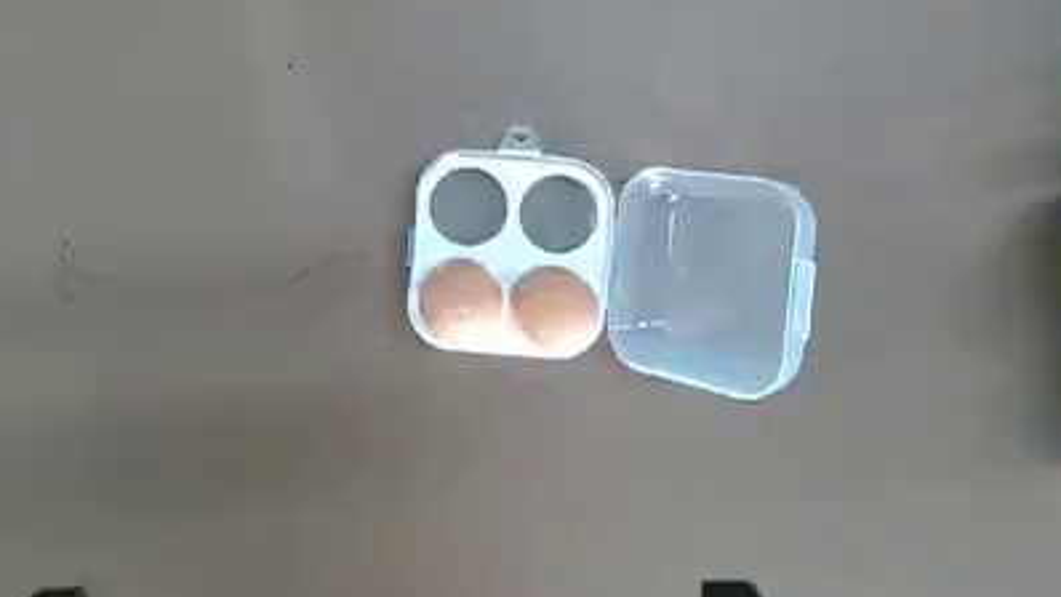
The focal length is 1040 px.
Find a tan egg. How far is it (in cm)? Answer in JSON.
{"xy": [555, 305], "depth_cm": 51.8}
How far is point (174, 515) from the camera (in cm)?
57.4
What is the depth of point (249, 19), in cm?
55.6
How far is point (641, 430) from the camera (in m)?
0.57
